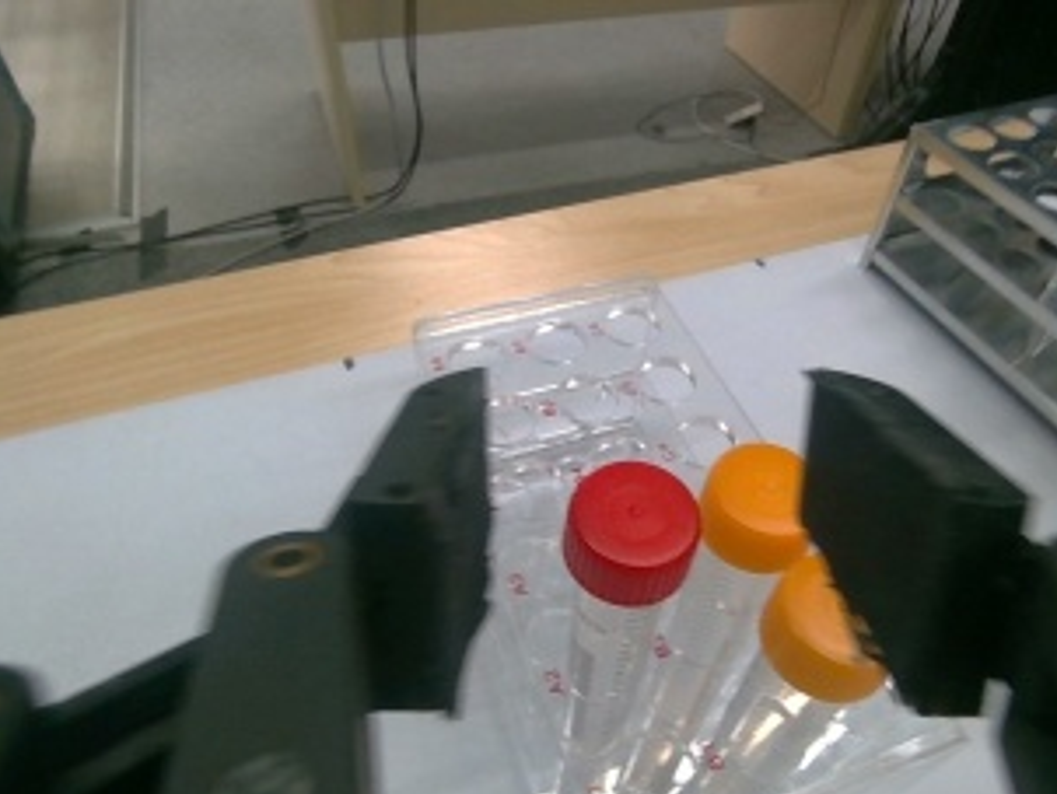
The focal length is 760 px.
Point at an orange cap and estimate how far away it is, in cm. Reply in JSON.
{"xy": [810, 645], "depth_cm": 11.2}
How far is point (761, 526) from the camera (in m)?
0.124
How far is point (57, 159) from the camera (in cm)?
164.8
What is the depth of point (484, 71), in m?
2.037
